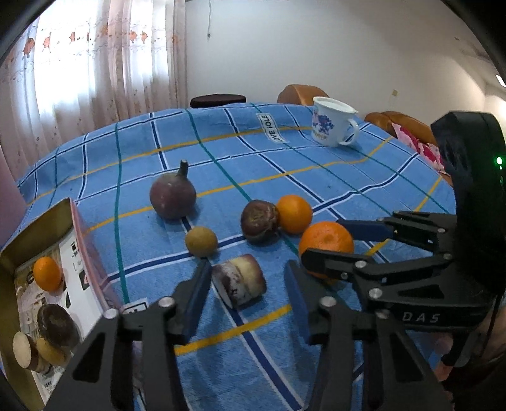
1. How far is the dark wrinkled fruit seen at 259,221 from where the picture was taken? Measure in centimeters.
16.9 centimeters.
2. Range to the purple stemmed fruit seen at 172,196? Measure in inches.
6.8 inches.
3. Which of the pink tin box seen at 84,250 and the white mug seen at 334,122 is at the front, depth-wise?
The pink tin box.
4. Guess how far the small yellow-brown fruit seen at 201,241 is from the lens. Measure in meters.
0.155 meters.
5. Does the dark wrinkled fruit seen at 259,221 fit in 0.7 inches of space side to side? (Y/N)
N.
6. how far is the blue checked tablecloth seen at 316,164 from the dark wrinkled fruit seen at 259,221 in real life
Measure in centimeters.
19.1 centimeters.
